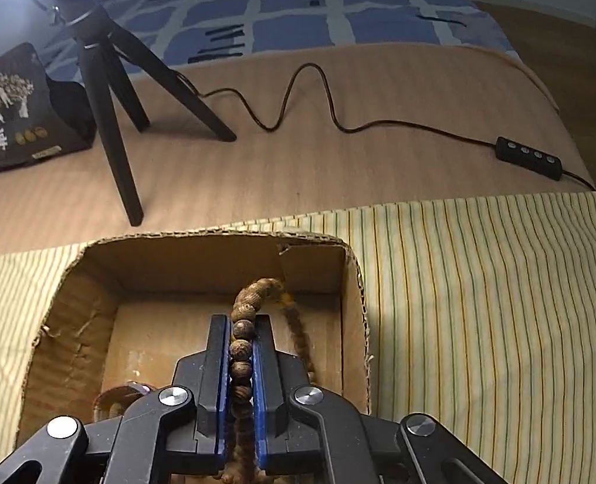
1. How far into the scene is the point at [461, 402], counting from the camera? (in cm)
~18.0 centimeters
2. The point at [138, 297] is how far from the camera? (in cm)
~23.0 centimeters
3. What's the distance to the point at [461, 355] from the camera position? (in cm)
~19.5 centimeters
4. what is distance of the point at [545, 193] to the camera
(in cm)
~24.5 centimeters
